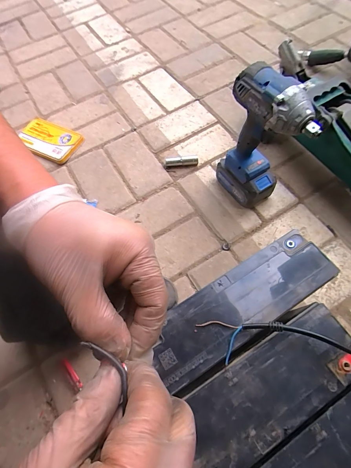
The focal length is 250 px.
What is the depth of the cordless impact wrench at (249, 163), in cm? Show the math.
Edge pixels: (300, 81), (223, 188)
True span across the line of sight ≈ 23.3 cm
Span in pixels = √((300 - 223)² + (188 - 81)²) = 132 px
Depth = focal length × true span / span in pixels = 250 × 23.3 / 132 = 44.1 cm
